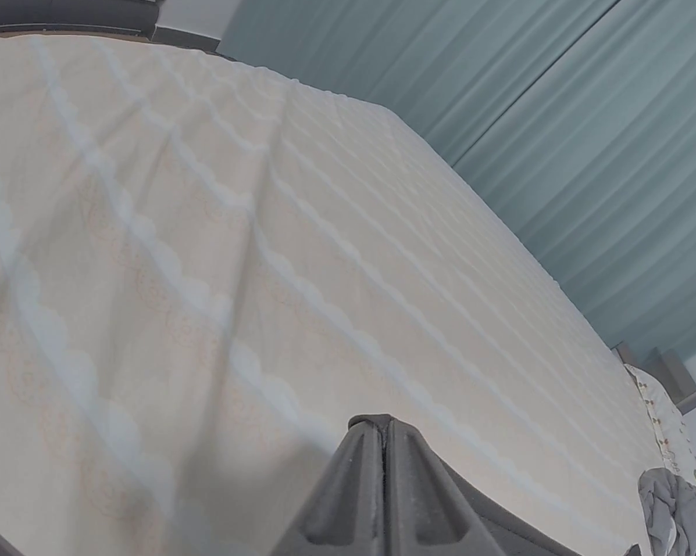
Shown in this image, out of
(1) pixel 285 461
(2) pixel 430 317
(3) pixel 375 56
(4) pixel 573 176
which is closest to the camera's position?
(1) pixel 285 461

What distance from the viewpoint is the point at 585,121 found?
937mm

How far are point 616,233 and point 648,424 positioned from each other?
82.8 centimetres

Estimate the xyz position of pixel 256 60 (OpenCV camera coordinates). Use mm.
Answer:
(-590, -1315, 1576)

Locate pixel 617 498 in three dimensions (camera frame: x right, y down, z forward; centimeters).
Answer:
(39.8, 34.6, 28.3)

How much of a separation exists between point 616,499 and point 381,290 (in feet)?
1.616

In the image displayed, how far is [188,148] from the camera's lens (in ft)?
0.775

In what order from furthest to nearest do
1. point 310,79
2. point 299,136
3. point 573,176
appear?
point 310,79 > point 573,176 > point 299,136

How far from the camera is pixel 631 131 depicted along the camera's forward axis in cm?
85.3

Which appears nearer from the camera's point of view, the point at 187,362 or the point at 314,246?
the point at 187,362

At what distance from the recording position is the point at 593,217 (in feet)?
3.460

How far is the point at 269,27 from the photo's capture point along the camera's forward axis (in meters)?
1.452

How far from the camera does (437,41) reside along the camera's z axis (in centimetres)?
109.4

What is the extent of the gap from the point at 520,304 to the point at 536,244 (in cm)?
90.3

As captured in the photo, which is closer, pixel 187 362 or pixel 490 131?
pixel 187 362

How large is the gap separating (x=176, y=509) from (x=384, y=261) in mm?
266

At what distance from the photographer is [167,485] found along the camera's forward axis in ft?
0.328

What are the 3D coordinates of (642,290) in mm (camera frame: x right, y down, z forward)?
(1415, 65, 1048)

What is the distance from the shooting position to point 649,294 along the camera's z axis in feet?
3.405

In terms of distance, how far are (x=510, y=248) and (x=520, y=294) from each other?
0.961ft

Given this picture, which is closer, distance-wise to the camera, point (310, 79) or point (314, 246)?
point (314, 246)

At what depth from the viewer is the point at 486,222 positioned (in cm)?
79.8

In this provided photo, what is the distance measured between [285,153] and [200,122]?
0.332ft
